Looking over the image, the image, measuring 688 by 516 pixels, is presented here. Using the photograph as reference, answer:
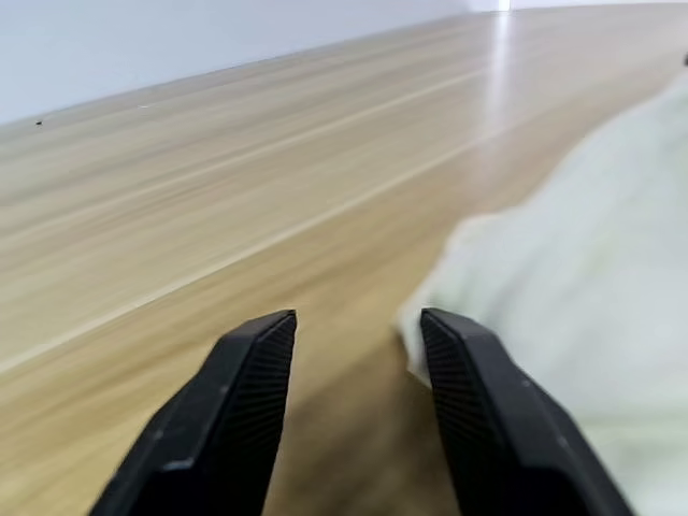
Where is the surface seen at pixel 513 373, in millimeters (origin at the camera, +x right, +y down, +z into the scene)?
(32, 18, 63)

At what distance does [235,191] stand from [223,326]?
4.63 inches

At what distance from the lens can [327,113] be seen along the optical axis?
1.031 feet

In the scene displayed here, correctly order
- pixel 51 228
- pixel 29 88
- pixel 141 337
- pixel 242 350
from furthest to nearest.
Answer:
1. pixel 29 88
2. pixel 51 228
3. pixel 141 337
4. pixel 242 350

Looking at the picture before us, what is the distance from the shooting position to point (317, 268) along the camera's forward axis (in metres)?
0.158

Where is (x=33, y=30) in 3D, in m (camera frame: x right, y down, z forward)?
(-0.375, -0.297, 0.373)

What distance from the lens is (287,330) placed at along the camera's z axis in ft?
0.297

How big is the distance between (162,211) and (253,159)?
0.263 feet

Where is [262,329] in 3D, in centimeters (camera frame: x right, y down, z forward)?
(-2.1, 1.2, 7.9)

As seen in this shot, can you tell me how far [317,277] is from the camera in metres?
0.153

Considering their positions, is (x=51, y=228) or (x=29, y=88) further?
(x=29, y=88)

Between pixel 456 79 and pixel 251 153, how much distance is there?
242mm

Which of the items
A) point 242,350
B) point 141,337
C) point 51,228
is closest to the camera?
point 242,350

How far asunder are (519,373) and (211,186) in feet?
0.744

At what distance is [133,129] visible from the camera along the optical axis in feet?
1.093

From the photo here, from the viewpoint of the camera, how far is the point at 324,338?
127 mm

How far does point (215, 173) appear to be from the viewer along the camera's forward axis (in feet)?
0.796

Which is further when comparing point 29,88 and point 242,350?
point 29,88

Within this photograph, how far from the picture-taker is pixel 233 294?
0.151m

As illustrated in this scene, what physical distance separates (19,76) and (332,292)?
53.0 cm

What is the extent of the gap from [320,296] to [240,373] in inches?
3.17

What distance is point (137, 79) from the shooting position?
1.498 feet
